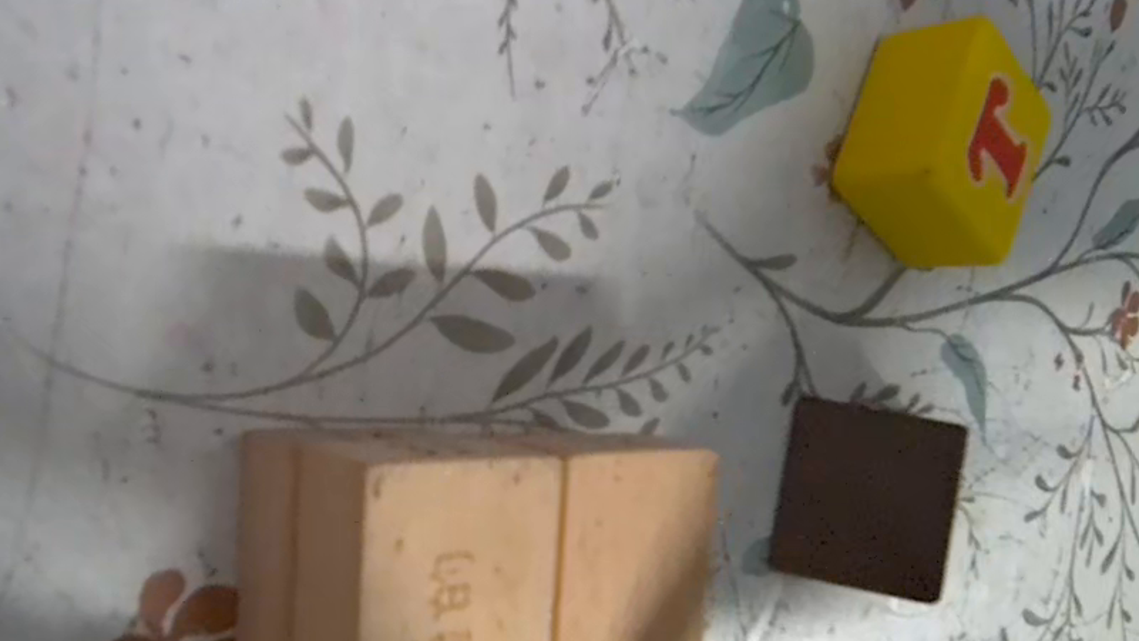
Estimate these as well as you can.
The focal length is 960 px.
Input: How far from the camera would you say the yellow cube at 946,133 is? (in centimeters) Leave out the unit.
Output: 15.4
Input: Does the yellow cube at 946,133 measure less than 5 cm from side to side? (yes/no)
Output: yes
